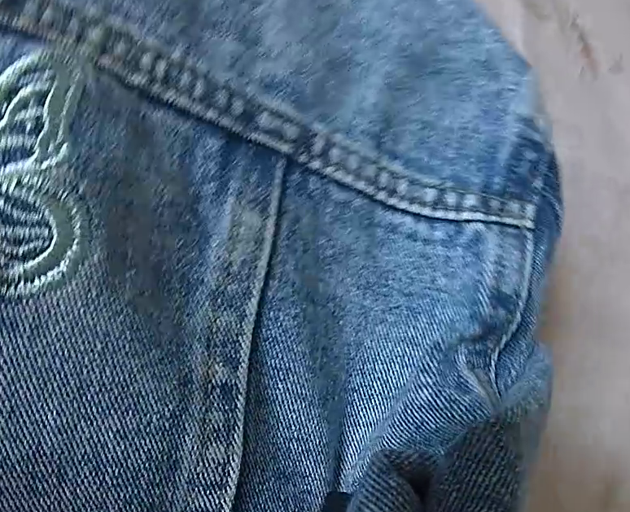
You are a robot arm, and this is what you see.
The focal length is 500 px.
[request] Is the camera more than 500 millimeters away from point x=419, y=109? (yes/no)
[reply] No
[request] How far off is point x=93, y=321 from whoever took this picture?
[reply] It's roughly 111 millimeters from the lens.
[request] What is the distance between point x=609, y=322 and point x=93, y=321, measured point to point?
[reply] Close to 286 millimeters.
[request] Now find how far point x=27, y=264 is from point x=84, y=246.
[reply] That's roughly 15 millimeters.
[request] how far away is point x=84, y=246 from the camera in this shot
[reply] Roughly 116 millimeters from the viewpoint.
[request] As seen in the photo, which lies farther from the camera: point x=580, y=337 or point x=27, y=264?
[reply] point x=580, y=337
